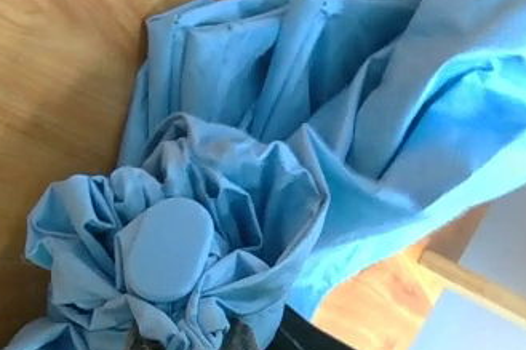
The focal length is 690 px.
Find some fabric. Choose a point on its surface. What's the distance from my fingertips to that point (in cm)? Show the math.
Where the fingertips would meet: pixel (197, 332), depth ≈ 14.9 cm
Fabric: pixel (354, 101), depth ≈ 19.0 cm
Forward = object depth - fingertip depth = 19.0 - 14.9 = 4.1 cm
Right of the fingertips ≈ 4.3 cm
Down from the fingertips ≈ -5.9 cm
Distance = √(forward² + right² + down²) = √(4.1² + 4.3² + (-5.9)²) = 8.4 cm
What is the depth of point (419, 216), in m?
0.168
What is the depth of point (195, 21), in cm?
18.5
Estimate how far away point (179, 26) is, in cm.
18.1
